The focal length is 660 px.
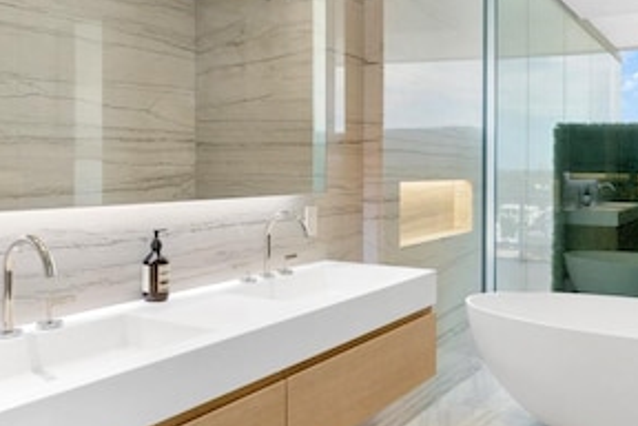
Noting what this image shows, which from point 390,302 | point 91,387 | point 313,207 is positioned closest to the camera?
point 91,387

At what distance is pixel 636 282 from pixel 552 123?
1102 mm

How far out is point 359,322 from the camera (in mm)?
2176

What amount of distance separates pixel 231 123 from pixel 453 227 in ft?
6.07

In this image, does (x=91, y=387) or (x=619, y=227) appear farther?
(x=619, y=227)

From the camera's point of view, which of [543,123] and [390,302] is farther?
[543,123]

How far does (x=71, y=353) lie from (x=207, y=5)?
1182 mm

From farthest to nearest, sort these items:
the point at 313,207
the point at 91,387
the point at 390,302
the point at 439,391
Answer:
the point at 439,391 > the point at 313,207 > the point at 390,302 > the point at 91,387

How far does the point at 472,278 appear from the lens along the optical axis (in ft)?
13.2

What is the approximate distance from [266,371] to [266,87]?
1153 mm

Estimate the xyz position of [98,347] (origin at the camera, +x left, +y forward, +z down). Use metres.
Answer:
(0.59, 1.89, 0.36)

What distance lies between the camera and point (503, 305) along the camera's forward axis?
336 cm

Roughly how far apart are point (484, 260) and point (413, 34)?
1.56 m

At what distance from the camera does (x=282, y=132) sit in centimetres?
261

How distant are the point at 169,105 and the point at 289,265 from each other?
875 millimetres

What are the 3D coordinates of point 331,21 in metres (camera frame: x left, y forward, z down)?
(-0.06, 2.84, -0.84)

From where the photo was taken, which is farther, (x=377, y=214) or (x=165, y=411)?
(x=377, y=214)

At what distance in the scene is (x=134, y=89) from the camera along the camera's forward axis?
81.3 inches

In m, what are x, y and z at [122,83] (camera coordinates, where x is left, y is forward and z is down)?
(0.58, 2.03, -0.39)

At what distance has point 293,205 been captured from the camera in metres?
2.78

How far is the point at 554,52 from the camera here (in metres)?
4.07

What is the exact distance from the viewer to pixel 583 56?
12.9 ft

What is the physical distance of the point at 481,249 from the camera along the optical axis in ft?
13.5
